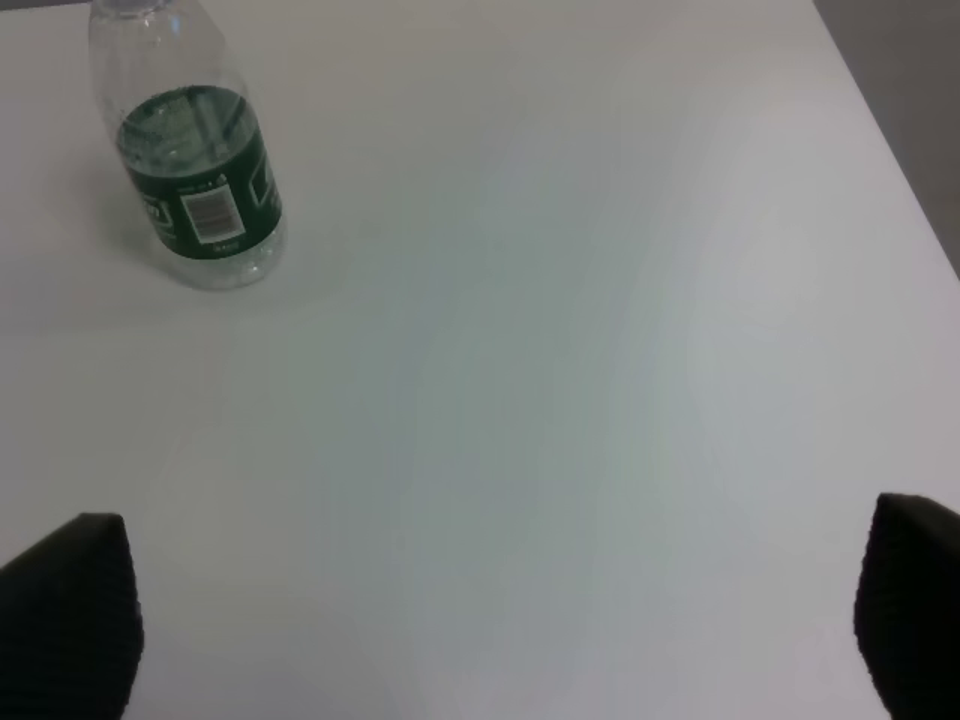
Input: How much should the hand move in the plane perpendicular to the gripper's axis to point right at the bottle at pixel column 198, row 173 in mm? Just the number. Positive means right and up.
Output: (-118, 4)
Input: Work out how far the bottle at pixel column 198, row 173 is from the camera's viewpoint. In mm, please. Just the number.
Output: 375
